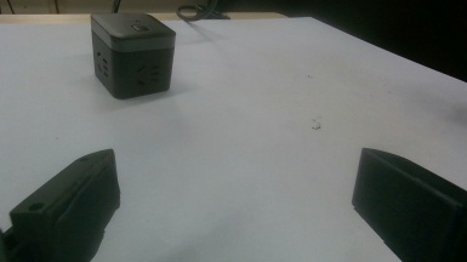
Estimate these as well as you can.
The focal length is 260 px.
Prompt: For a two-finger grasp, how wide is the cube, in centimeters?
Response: 7.2 cm, roughly.

